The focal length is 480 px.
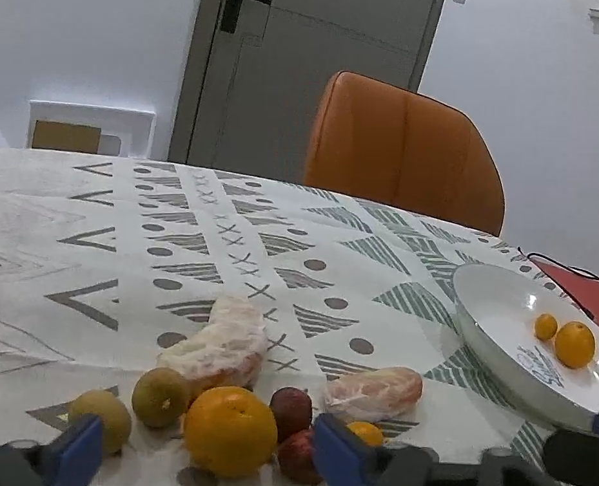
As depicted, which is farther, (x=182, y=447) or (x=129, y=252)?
(x=129, y=252)

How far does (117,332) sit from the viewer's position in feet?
0.80

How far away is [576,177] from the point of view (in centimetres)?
108.0

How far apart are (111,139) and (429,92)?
46.77 inches

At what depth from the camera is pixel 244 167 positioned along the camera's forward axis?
1783 mm

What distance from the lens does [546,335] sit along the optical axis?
402mm

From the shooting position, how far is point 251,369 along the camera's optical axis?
236 millimetres

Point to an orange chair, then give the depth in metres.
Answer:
(403, 149), 0.914 metres

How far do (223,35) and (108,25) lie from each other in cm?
39.7

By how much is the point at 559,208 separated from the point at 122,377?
1.21 m

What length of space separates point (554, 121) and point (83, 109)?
1.48 metres

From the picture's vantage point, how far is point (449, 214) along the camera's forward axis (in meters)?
0.95

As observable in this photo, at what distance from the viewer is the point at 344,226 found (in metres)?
0.50

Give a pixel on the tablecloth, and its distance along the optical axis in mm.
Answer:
[36, 239], 301 mm

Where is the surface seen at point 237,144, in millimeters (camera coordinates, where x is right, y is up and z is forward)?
(-219, 366, 1739)

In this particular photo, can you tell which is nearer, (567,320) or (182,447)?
(182,447)

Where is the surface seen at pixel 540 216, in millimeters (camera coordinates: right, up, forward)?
(660, 90, 1190)

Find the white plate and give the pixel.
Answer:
[494,323]

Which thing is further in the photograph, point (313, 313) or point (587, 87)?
point (587, 87)

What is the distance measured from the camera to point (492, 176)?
3.064 feet
